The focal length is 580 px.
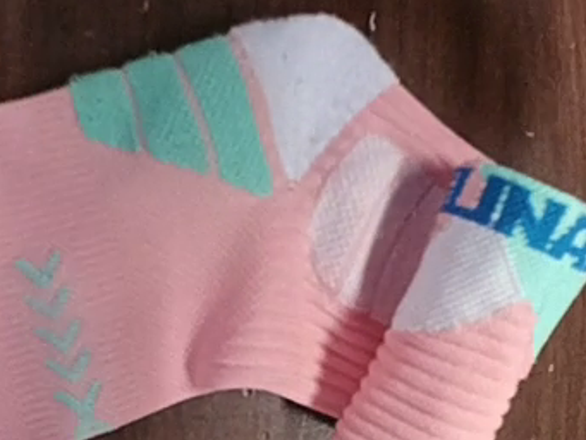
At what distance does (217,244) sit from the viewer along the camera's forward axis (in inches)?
5.60

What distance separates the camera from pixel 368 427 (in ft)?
0.461

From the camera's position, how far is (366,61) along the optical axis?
15.3 centimetres

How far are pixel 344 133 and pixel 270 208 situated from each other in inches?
1.11

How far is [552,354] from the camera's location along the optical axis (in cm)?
19.3

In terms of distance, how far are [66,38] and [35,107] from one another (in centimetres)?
2.2

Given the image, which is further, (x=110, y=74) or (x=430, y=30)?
(x=430, y=30)

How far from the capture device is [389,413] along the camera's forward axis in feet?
0.454

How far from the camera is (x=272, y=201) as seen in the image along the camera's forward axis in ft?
0.473

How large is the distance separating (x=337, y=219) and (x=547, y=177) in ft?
0.289

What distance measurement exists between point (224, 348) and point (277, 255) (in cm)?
2.7

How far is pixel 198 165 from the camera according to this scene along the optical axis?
5.38 inches

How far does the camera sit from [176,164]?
135mm

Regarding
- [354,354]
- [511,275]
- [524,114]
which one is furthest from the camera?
[524,114]

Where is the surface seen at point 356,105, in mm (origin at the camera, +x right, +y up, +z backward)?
(17, 30, -152)

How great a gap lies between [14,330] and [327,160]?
8.9 centimetres

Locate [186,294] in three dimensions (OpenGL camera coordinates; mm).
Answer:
(-27, -19, -142)

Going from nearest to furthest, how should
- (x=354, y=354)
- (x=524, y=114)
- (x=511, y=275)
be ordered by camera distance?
(x=511, y=275) → (x=354, y=354) → (x=524, y=114)

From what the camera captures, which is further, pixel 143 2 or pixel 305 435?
pixel 305 435

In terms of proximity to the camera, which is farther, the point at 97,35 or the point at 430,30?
the point at 430,30

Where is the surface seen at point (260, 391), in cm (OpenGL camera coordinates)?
(-0.9, -4.8, -15.8)

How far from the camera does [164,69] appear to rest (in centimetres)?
13.3

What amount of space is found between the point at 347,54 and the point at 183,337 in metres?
0.086
